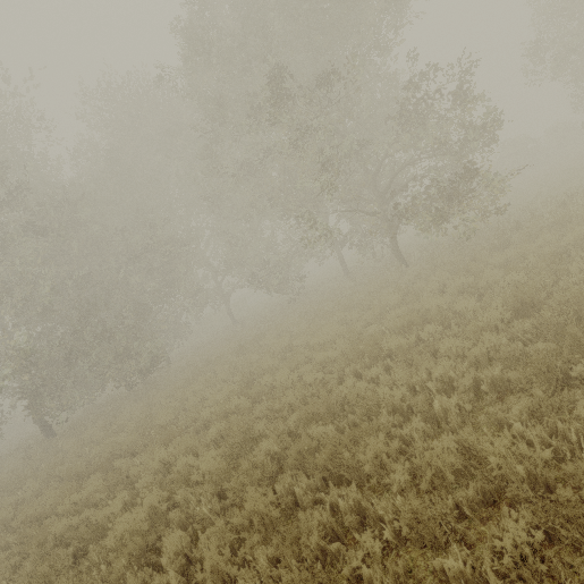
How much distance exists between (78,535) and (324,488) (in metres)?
4.89

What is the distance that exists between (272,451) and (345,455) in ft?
6.49

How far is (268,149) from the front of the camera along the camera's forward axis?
47.0 feet

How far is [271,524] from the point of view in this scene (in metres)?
4.65

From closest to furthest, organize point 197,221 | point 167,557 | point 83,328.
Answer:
point 167,557 < point 83,328 < point 197,221

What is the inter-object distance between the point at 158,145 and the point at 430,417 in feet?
72.3

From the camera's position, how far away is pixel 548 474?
3.42 m

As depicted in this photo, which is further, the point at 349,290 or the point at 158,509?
the point at 349,290

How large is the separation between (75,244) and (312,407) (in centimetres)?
1555

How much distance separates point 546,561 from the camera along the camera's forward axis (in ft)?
9.69

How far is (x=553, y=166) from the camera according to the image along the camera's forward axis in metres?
25.5

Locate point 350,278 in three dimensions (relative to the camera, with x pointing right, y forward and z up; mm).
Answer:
(3129, 19427, 728)

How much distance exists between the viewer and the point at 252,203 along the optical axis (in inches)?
741

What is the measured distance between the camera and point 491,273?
9.52m

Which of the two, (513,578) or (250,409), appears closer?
(513,578)

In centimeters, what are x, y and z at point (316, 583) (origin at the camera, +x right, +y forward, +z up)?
(23, 346, -277)

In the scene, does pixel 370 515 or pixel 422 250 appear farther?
pixel 422 250

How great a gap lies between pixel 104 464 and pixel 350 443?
7935 millimetres

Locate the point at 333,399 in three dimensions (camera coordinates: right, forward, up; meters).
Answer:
(0.84, 7.36, -2.17)

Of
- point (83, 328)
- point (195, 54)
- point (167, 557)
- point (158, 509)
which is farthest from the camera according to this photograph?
point (83, 328)

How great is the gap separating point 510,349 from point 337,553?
3.96m

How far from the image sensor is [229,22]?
47.4ft

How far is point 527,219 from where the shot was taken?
13549 millimetres
